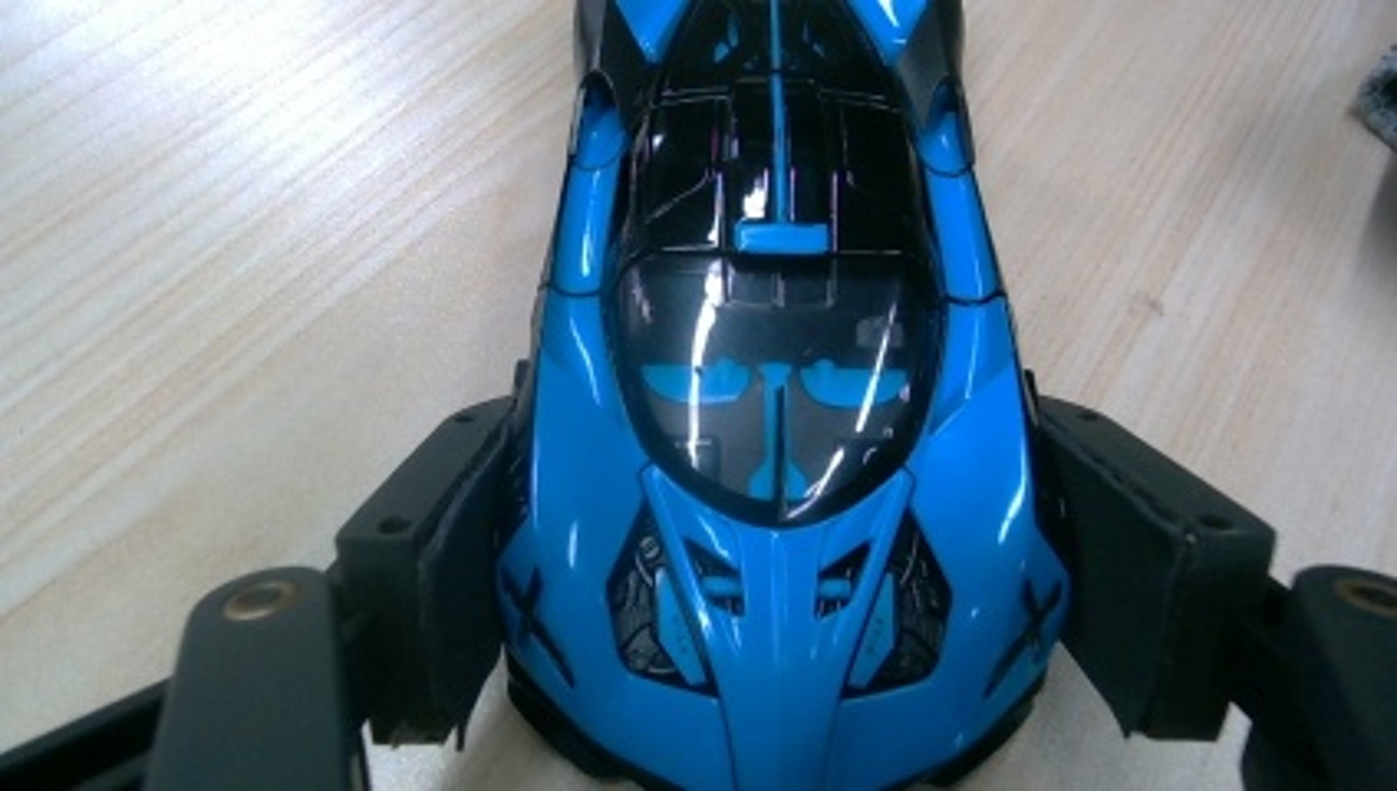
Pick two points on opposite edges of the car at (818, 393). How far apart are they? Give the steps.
True size ≈ 5.8 cm
Edges: (515, 393), (1029, 393)
Size in pixels = 1029 - 515 = 514 px
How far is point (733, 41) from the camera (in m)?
0.091
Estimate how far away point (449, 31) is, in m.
0.159
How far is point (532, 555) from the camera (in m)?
0.076
